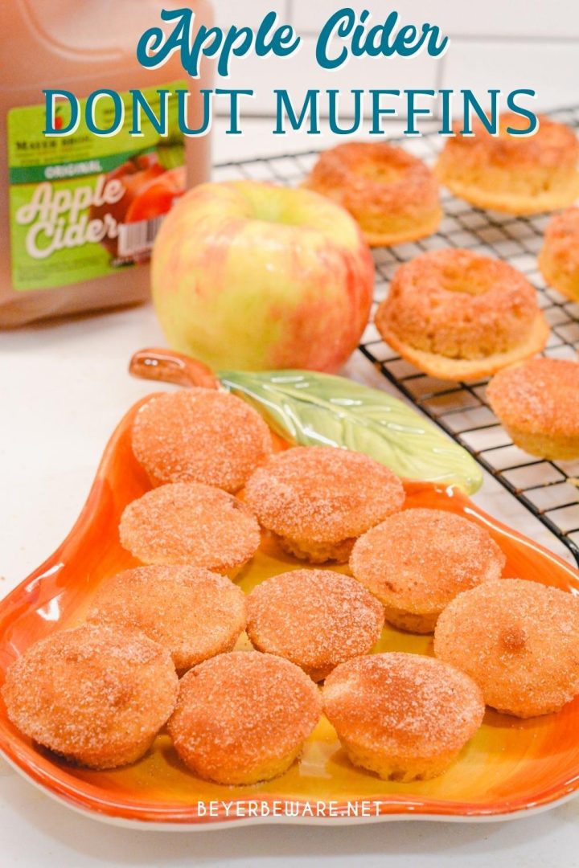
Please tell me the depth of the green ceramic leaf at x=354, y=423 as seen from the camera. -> 0.628 m, roughly.
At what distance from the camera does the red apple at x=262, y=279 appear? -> 0.653 m, roughly.
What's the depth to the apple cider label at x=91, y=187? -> Close to 0.683 m.
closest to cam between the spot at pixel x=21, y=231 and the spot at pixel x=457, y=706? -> The spot at pixel x=457, y=706 is nearer the lens.
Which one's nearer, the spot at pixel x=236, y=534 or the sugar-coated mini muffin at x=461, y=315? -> That would be the spot at pixel x=236, y=534.
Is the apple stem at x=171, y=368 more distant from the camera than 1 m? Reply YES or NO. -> NO
